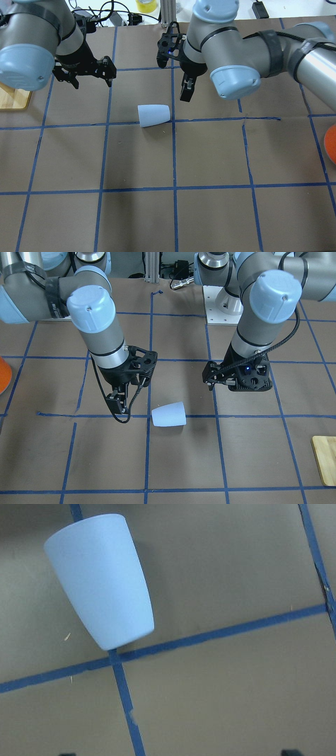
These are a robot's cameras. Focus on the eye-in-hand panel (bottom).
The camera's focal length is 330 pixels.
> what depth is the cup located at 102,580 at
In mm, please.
around 273 millimetres
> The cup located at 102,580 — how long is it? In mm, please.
around 106 millimetres
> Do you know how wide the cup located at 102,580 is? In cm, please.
around 7.0 centimetres
